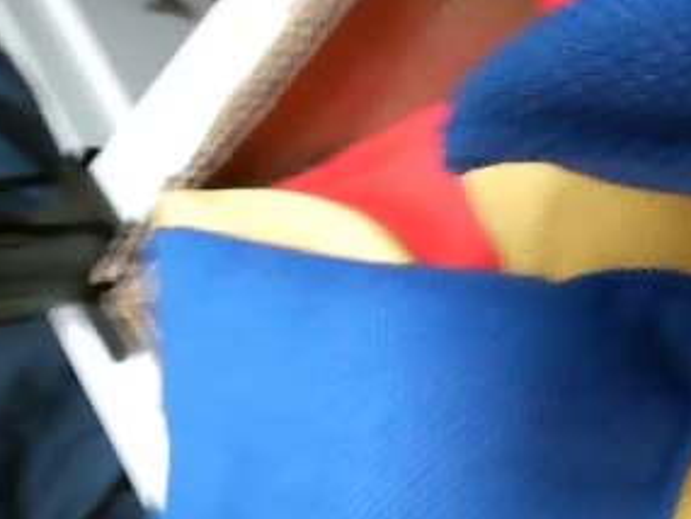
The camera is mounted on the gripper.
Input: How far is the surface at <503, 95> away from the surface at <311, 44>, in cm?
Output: About 9.0 centimeters
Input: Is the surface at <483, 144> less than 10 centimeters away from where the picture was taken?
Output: Yes
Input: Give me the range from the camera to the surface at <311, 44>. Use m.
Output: About 0.154 meters
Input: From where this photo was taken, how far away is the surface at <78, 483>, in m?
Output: About 0.411 meters
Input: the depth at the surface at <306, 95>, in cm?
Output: About 16.7 centimeters
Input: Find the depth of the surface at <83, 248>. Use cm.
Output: About 25.5 centimeters
